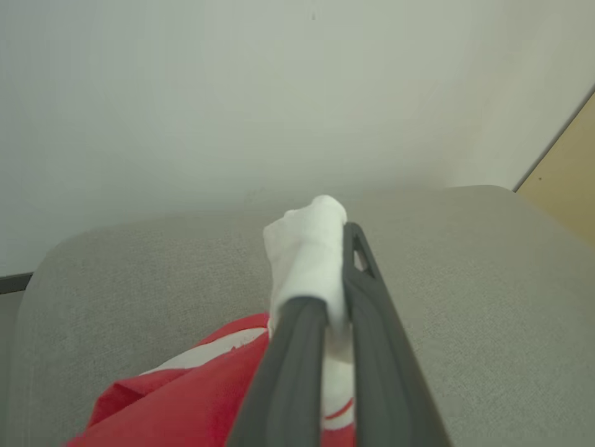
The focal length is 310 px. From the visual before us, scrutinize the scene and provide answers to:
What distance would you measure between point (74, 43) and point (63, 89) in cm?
6.8

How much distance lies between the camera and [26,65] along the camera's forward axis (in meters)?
0.447

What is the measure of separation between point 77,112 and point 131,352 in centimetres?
40.5

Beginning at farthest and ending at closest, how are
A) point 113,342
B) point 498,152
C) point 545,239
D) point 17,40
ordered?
point 498,152 → point 545,239 → point 17,40 → point 113,342

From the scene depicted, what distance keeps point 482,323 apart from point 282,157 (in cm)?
49.4

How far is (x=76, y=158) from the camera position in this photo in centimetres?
54.5

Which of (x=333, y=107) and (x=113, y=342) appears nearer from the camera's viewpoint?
(x=113, y=342)

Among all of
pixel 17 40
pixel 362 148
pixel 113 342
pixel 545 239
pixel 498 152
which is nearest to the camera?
pixel 113 342

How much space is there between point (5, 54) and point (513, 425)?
77.9 cm

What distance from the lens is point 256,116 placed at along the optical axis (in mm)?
609

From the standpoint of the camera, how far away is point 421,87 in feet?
2.232

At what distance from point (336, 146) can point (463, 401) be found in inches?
21.93

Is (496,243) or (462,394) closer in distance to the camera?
(462,394)

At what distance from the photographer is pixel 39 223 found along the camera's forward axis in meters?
0.587

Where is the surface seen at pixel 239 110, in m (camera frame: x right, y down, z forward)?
(-0.105, -0.207, 0.591)

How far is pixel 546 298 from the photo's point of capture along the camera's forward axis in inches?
18.22

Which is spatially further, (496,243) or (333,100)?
(333,100)

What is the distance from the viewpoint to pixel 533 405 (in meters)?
0.321

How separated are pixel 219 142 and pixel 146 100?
0.449 ft

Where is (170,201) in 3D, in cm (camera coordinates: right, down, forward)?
(-26.1, -4.5, 66.1)

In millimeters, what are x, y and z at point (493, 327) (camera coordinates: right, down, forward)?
(277, 146, 400)

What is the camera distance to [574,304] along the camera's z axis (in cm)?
46.7

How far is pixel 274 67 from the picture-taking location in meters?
0.562
